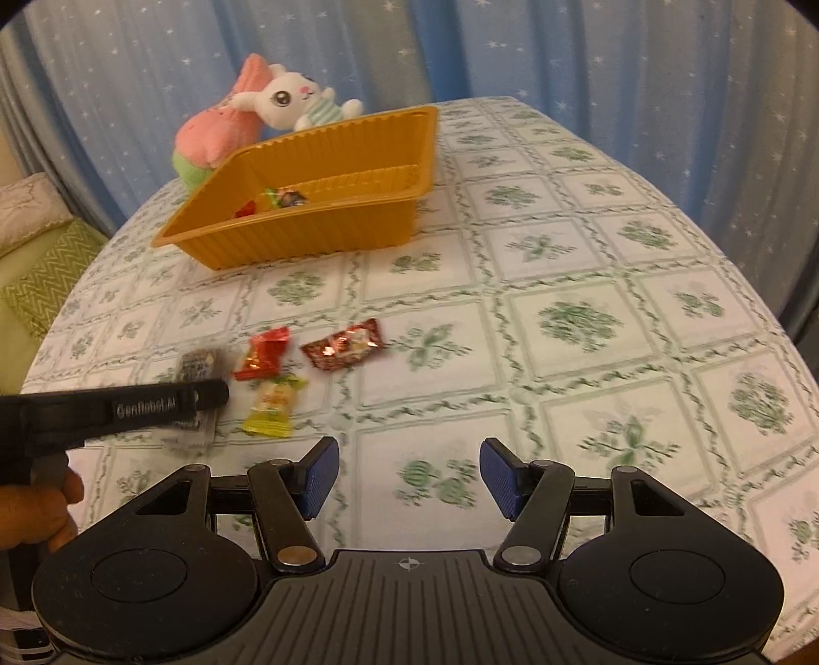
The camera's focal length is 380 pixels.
Q: If each object's y is its pixel distance from the top edge of the image, which is farther from zero, the white rabbit @ x=291, y=102 or the red wrapper @ x=348, y=347? Return JSON.
A: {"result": "the red wrapper"}
Q: If the only one of the red wrapper @ x=348, y=347 and the white rabbit @ x=291, y=102 left unmoved is the one nearest the lens, is the white rabbit @ x=291, y=102 left unmoved? Return JSON.
A: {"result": "no"}
Q: If a radar at the camera scanned the scene, which of the white rabbit @ x=291, y=102 or the red wrapper @ x=348, y=347 would give the longer echo delay? Return JSON.
A: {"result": "the white rabbit"}
